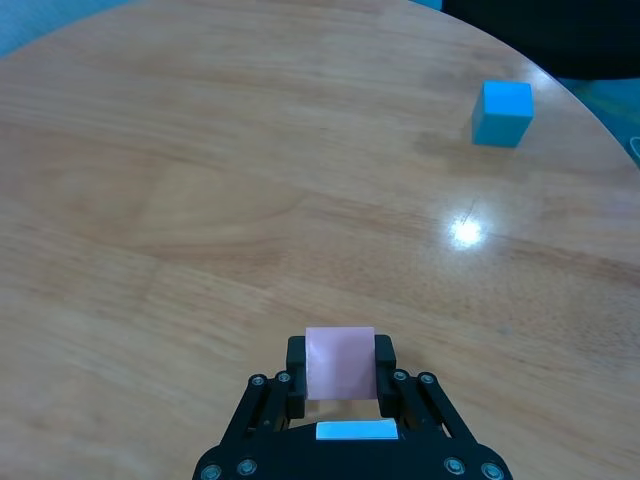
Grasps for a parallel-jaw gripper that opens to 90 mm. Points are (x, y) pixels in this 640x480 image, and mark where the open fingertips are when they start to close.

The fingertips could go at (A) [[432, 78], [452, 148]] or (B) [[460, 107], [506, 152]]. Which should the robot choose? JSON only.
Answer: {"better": "B", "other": "misses"}

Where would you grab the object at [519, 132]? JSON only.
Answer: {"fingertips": [[457, 121], [535, 126]]}

